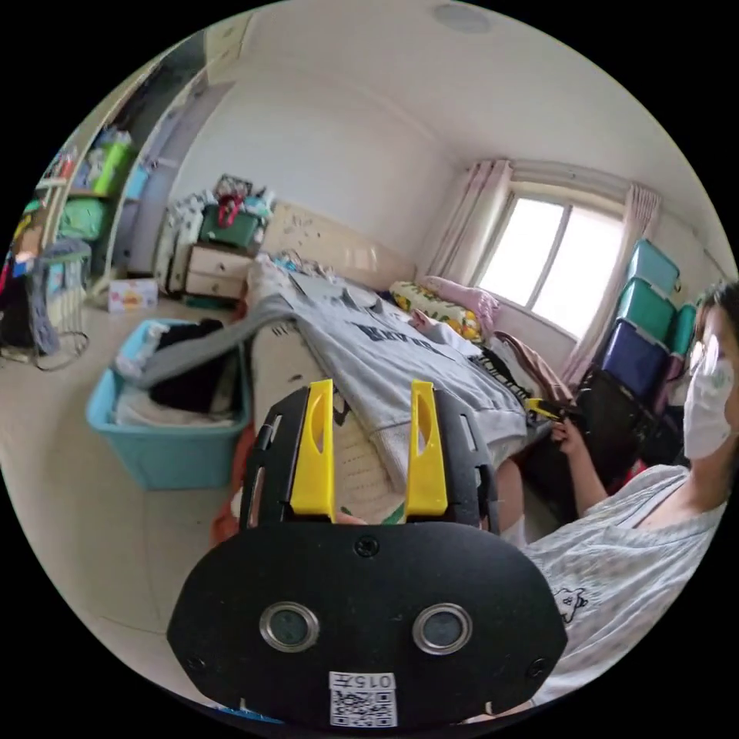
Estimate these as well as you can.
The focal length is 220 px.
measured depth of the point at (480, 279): 2.73 meters.
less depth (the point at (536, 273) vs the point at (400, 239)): The point at (536, 273).
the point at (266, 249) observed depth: 2.17 meters.
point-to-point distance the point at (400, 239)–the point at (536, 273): 2.10 meters.
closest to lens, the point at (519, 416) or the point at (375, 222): The point at (519, 416).
